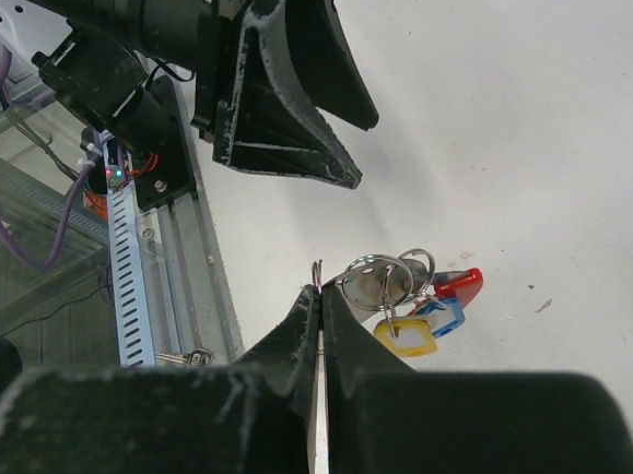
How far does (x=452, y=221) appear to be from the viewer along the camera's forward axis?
0.354m

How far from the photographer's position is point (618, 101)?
35.0cm

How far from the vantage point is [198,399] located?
33 mm

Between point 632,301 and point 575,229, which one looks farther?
point 575,229

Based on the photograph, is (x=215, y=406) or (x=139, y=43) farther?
(x=139, y=43)

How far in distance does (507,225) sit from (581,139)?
0.323 feet

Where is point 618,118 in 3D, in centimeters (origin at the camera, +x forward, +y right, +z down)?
(34.3, 24.9, -9.8)

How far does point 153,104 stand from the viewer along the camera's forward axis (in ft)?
1.569

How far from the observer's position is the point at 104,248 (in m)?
1.111

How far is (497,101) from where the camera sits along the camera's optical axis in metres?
0.388

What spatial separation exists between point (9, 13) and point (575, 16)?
19.81 inches

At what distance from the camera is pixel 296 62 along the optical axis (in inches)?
10.32

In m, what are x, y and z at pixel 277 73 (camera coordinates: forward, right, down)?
(0.190, -0.017, -0.073)

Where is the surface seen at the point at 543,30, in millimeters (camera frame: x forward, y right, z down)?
(405, 219, -200)

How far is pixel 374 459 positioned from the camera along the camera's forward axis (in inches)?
1.21

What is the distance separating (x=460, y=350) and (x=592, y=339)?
0.088 m

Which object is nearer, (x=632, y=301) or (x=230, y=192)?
(x=632, y=301)

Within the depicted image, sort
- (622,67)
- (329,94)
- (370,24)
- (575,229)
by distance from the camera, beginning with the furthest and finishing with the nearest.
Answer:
(370,24) > (622,67) > (575,229) > (329,94)

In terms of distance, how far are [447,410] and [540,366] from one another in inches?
11.97

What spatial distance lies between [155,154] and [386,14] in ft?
1.020

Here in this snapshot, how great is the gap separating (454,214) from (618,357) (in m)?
0.154

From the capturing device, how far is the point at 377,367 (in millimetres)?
79

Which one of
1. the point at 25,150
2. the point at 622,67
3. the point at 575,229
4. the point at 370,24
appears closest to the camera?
the point at 575,229
